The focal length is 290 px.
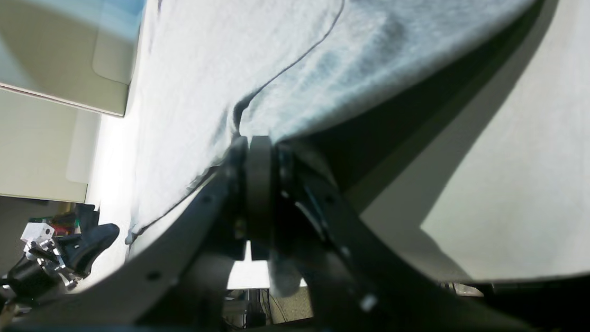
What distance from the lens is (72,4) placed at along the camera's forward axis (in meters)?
0.817

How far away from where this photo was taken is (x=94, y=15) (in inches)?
33.40

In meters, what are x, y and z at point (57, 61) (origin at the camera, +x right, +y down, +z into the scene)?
(-0.654, -0.288, 0.783)

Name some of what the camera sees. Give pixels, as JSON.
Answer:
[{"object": "T-shirt", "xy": [243, 51]}]

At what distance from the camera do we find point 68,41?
80.3 cm

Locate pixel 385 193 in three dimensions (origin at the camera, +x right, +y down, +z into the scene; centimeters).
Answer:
(4.7, 1.4, 15.3)

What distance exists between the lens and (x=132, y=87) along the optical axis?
0.880 metres

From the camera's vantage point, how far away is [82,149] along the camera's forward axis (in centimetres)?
153.1

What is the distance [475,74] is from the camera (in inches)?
5.29

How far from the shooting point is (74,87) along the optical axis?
0.800 metres

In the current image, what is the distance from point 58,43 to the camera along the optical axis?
0.788 metres

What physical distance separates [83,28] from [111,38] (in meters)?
0.073
